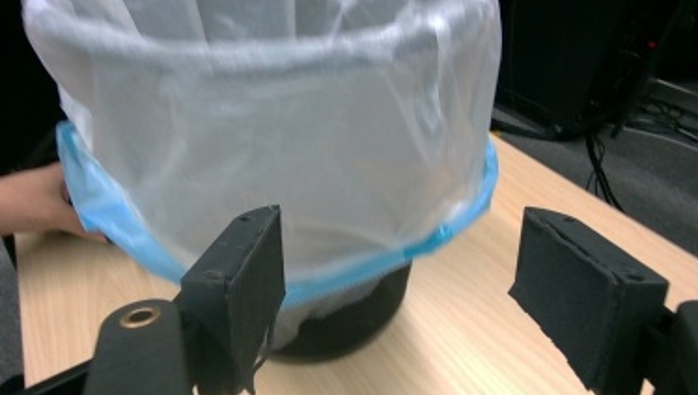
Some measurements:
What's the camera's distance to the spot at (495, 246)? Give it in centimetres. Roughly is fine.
44 centimetres

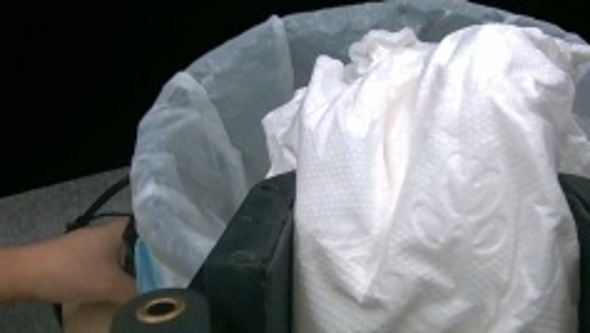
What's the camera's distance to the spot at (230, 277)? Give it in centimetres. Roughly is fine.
7 centimetres

